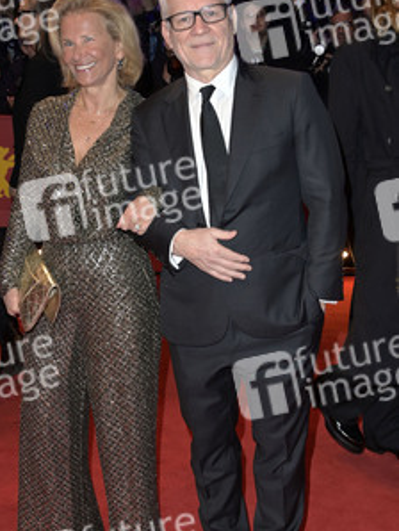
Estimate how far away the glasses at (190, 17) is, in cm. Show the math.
Edges: (165, 21), (230, 6)
Actual span ≈ 15.7 cm
Span in pixels = √((230 - 165)² + (21 - 6)²) = 67 px
Focal length ≈ 830 px
Depth = focal length · actual span / span in pixels = 830 · 15.7 / 67 = 194.5 cm
